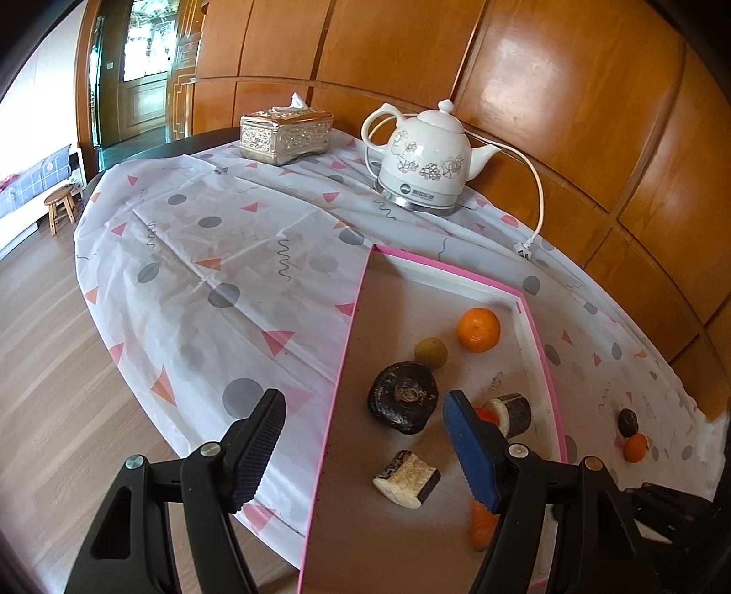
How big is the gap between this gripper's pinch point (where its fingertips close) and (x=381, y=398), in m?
0.050

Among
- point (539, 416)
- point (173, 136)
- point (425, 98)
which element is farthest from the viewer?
point (173, 136)

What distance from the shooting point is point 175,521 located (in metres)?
0.127

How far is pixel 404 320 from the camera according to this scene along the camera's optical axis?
10.06 inches

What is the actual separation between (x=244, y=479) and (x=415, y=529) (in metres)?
0.131

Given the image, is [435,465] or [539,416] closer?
[435,465]

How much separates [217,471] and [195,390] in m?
0.138

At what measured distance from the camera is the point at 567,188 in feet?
1.259

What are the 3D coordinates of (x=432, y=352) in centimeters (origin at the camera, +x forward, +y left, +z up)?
(21.4, -5.4, -2.7)

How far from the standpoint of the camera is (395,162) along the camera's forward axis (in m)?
0.396

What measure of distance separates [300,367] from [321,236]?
17.7cm

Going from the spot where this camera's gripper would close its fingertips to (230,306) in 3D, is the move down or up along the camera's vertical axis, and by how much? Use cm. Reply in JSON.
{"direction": "up", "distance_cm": 4.5}

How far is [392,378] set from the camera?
18.2 centimetres

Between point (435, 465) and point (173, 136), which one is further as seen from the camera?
point (173, 136)

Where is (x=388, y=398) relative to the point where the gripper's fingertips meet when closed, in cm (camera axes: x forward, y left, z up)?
(4.5, -1.6, -1.7)

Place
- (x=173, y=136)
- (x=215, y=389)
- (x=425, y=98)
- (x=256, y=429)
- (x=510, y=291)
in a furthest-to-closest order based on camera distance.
(x=173, y=136) → (x=425, y=98) → (x=510, y=291) → (x=215, y=389) → (x=256, y=429)

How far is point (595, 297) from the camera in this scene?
15.93 inches

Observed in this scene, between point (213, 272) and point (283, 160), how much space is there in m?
0.332

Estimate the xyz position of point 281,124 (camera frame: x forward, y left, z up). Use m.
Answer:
(0.396, 0.145, 0.343)

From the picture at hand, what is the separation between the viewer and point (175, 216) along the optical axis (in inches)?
11.55

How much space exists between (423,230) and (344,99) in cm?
46.5

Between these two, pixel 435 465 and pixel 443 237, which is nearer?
pixel 435 465

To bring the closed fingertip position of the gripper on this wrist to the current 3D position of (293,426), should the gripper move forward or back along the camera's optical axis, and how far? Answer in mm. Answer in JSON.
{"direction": "forward", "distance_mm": 41}

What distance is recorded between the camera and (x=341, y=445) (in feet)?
0.555

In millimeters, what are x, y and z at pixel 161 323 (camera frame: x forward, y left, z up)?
(196, 174, -5)

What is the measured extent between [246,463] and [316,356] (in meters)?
0.142

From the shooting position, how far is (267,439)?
90 mm
